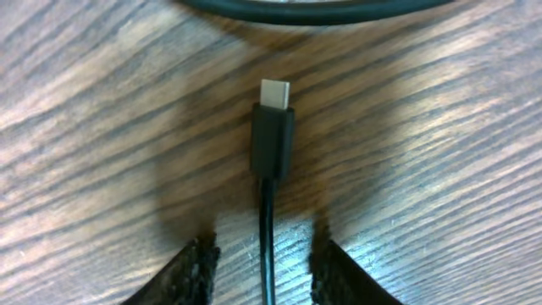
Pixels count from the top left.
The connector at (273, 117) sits 3.1 inches from the camera.
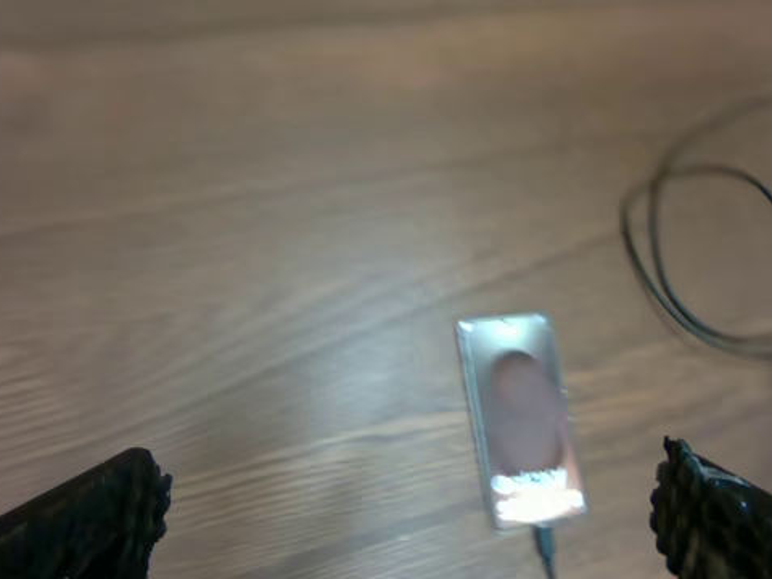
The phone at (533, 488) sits 16.0 inches from the camera.
